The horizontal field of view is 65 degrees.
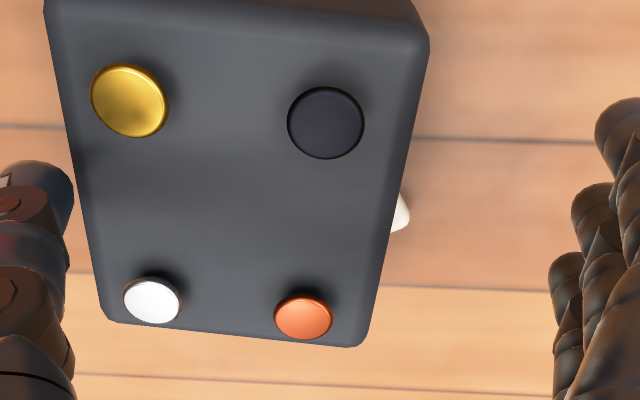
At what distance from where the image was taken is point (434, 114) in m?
0.197

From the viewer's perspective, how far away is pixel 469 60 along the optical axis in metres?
0.185

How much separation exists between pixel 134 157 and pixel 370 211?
0.230ft

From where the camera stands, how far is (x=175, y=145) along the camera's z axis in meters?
0.141

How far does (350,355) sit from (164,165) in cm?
17.4

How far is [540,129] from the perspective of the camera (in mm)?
199

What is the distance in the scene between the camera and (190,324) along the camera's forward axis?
18.0 cm

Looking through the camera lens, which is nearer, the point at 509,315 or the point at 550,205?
the point at 550,205

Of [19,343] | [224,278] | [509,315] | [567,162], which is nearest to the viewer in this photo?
[19,343]

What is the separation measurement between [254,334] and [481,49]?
0.434ft

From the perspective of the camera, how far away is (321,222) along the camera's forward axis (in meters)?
0.152

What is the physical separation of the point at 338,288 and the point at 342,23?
8.5 cm

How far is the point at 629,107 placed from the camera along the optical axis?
112 mm

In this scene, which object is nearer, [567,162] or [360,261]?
[360,261]

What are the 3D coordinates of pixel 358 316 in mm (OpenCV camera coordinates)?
(13, 40, 174)

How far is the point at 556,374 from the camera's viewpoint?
4.48 inches

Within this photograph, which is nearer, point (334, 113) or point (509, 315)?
point (334, 113)

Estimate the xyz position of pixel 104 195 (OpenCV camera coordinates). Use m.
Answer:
(-0.065, -0.001, 0.151)

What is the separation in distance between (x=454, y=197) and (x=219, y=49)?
0.426 ft

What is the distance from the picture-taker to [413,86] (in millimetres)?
129

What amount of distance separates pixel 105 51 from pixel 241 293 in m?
0.086

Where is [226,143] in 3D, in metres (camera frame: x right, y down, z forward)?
(-0.026, -0.016, 0.139)

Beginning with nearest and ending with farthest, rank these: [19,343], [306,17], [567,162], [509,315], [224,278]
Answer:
1. [19,343]
2. [306,17]
3. [224,278]
4. [567,162]
5. [509,315]
